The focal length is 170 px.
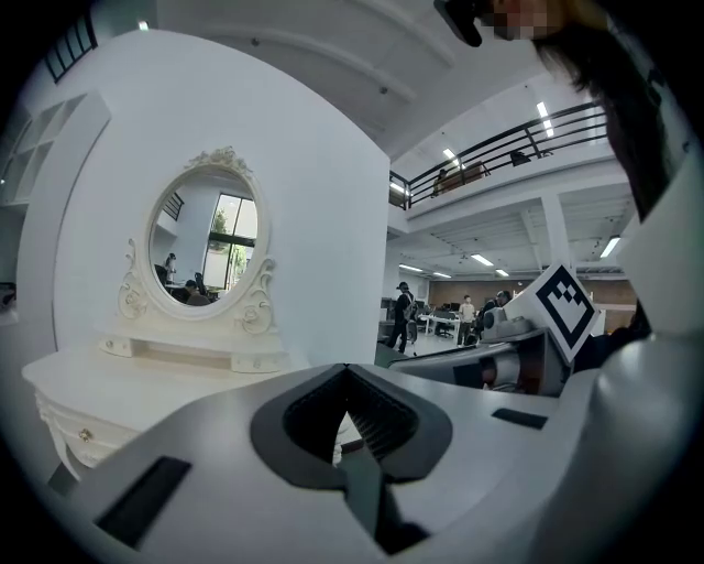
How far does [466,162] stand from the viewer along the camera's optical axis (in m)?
2.205

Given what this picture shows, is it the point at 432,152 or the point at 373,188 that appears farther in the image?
the point at 432,152

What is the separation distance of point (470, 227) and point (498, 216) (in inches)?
33.42

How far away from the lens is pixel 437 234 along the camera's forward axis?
3.408 m

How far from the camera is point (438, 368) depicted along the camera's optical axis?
10.7 centimetres

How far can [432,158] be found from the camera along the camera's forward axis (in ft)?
12.571

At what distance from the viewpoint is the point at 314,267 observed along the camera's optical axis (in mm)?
740

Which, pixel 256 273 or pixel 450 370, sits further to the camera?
pixel 256 273

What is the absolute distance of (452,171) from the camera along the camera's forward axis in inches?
99.84

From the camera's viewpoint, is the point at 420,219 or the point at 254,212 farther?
the point at 420,219

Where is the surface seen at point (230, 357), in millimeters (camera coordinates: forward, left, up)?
(453, 395, -252)

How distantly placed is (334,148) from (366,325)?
101.1cm

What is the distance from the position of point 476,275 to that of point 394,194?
14.117 feet

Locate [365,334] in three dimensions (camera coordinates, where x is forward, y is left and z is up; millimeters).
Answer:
(878, -89, -289)

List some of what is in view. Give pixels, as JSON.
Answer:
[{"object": "oval mirror", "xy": [202, 248]}]

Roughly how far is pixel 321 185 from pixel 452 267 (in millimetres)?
5599

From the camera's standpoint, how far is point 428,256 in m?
4.616

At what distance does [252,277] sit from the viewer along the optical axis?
578mm
